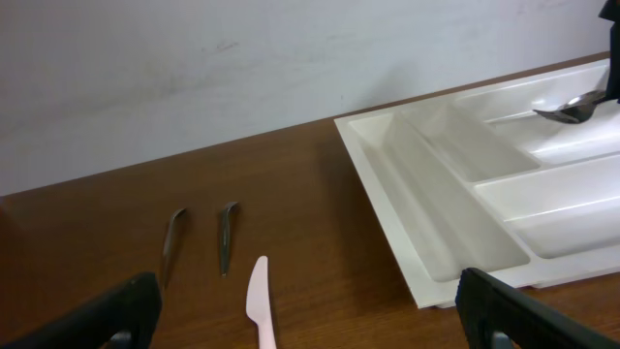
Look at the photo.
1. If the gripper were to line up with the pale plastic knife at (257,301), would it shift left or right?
left
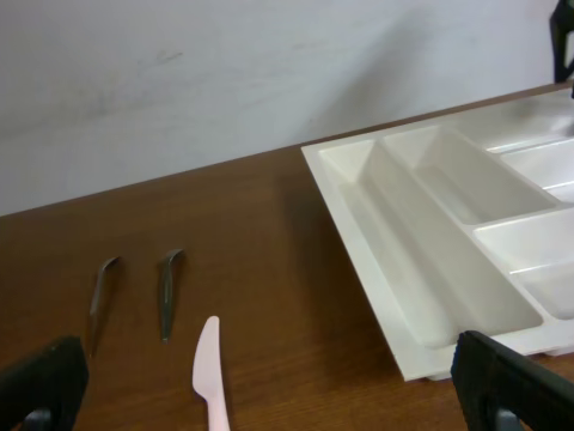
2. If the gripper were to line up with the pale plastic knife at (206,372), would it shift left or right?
left
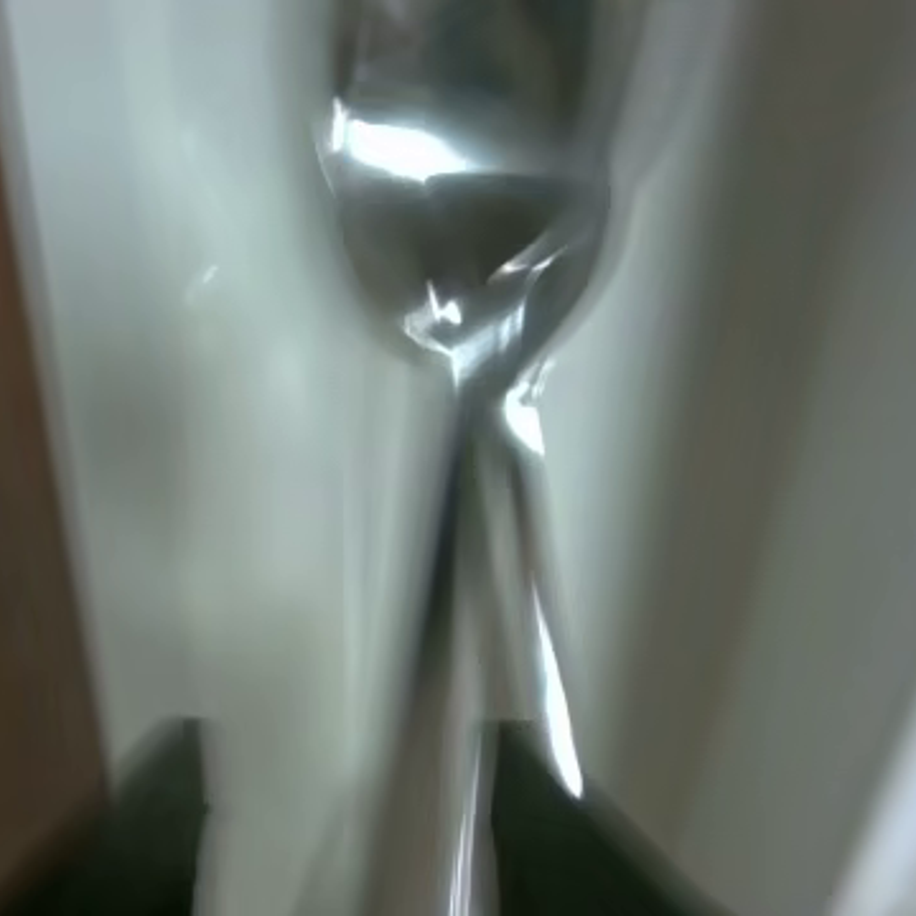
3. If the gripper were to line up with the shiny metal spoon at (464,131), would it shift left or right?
right
